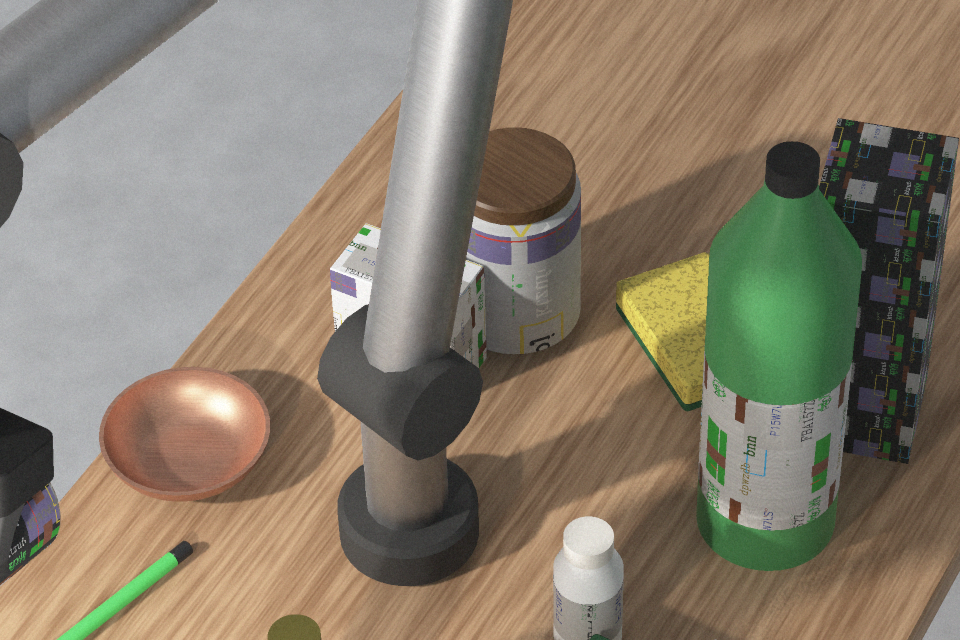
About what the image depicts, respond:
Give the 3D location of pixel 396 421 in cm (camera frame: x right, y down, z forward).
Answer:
(-4.9, 5.9, 169.1)

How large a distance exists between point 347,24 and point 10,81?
218.4 centimetres

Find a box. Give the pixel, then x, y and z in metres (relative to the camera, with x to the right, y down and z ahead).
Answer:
[898,273], at (0.252, -0.028, 1.746)

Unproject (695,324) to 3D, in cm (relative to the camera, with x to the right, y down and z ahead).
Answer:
(14.3, 0.3, 192.0)

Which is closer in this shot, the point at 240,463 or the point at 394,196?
the point at 394,196

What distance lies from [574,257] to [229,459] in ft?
0.857

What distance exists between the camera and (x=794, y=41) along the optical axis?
7.065ft

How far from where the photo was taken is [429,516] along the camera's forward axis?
5.866ft

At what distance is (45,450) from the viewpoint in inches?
56.13

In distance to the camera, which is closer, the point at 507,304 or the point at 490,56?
the point at 490,56

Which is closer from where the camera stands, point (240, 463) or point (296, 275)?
point (240, 463)

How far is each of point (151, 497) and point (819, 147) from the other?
1.842 feet

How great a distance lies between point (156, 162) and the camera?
11.006ft

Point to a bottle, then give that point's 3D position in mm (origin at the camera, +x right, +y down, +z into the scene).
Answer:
(588, 583), at (64, 156, 1713)

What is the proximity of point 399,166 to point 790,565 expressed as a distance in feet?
1.265

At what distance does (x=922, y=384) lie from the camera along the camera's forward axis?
1863 millimetres

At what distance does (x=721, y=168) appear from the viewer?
2.061 m

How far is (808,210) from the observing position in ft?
5.327

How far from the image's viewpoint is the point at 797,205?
5.310 feet
